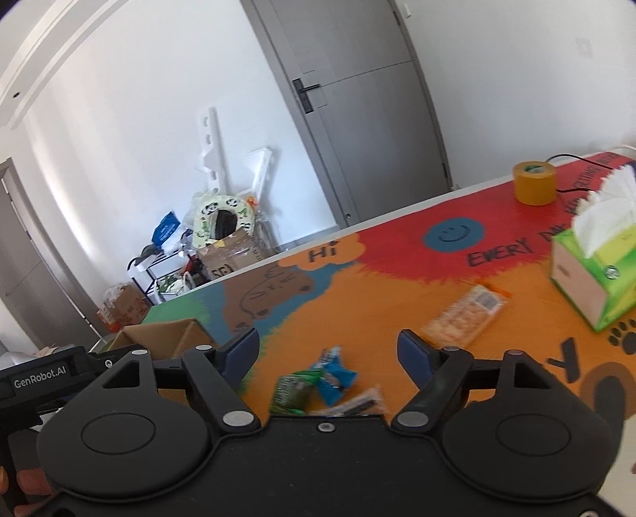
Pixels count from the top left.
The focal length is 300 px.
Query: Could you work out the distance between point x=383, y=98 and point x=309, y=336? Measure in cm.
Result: 172.2
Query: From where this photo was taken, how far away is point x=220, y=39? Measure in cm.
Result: 136.3
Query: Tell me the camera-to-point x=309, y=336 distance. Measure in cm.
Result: 35.7
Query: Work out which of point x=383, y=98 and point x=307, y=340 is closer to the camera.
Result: point x=307, y=340
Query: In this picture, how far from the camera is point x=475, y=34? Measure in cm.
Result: 79.4
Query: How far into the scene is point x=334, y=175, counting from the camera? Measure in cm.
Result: 187.6
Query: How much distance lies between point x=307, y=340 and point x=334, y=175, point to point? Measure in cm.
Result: 166.1
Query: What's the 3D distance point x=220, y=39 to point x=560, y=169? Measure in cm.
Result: 187.7
